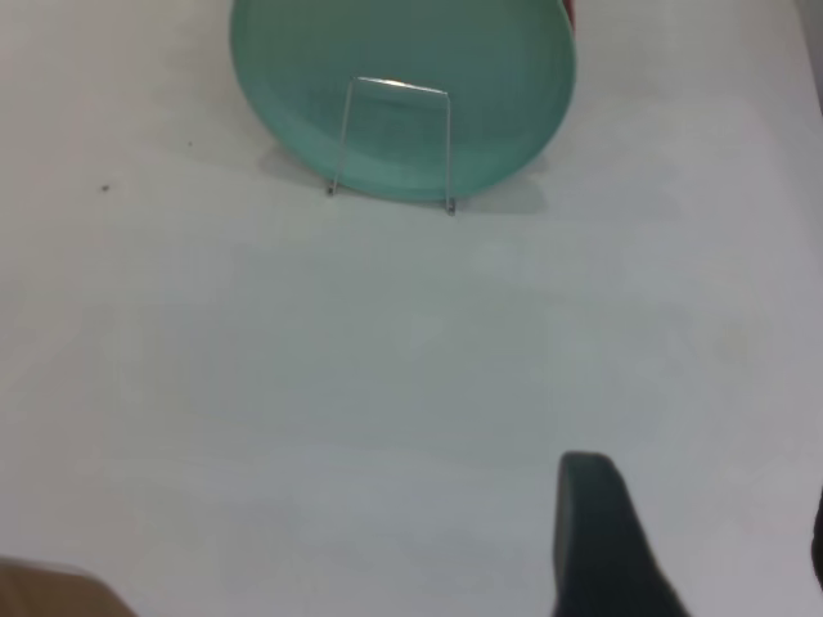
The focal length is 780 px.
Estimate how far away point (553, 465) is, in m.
0.46
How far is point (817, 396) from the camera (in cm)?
49.3
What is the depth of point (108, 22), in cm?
61.5
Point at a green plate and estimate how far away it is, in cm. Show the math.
Pixel: (400, 77)
Endpoints: (251, 106), (569, 106)
Size in the image = 569 - 251 = 318 px
Real size ~ 21.1 cm
Depth = focal length * real size / size in the image = 780 * 21.1 / 318 = 51.8 cm
